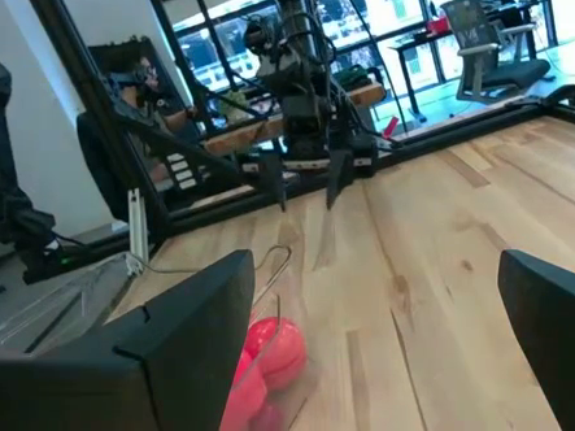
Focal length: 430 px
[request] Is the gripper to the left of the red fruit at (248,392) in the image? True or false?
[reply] False
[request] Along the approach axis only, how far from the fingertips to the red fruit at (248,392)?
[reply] 12.5 centimetres
